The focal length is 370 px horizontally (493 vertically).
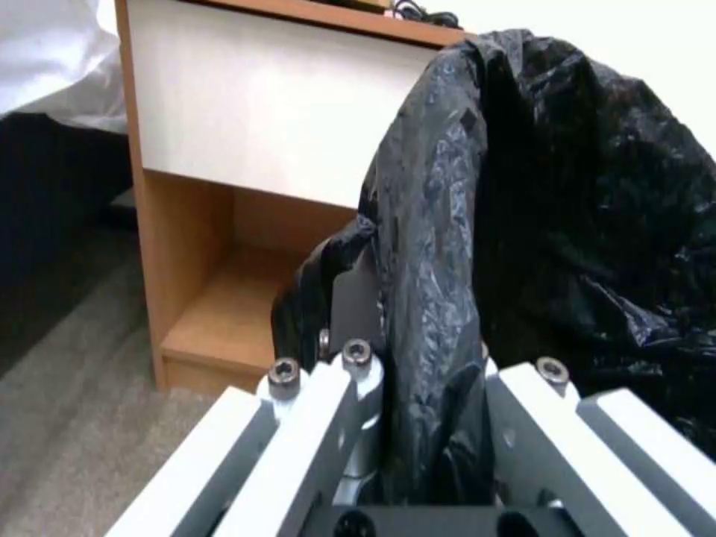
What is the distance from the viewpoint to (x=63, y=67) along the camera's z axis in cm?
31.2

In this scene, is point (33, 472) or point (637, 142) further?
point (33, 472)

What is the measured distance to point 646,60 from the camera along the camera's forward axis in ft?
2.34

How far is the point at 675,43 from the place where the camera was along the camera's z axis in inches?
27.53

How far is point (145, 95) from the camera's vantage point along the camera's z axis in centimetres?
41.6

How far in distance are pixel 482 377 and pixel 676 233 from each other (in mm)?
159

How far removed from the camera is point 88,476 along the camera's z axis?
1.523 ft

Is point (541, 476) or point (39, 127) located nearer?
point (541, 476)

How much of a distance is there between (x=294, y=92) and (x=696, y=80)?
820 mm

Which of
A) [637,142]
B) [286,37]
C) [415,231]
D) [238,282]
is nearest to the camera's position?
[415,231]

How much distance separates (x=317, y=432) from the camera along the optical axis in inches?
2.92

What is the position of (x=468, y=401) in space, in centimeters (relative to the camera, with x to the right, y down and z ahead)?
(2.7, 2.4, 8.6)

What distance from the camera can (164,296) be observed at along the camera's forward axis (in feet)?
1.77

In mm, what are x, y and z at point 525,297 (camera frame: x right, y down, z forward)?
(94, 13, 202)

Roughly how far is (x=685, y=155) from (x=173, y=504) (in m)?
0.22

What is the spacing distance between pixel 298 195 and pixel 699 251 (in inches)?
14.14

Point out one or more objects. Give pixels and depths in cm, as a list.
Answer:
- black bag (522, 224): 18.8 cm

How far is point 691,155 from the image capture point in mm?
165
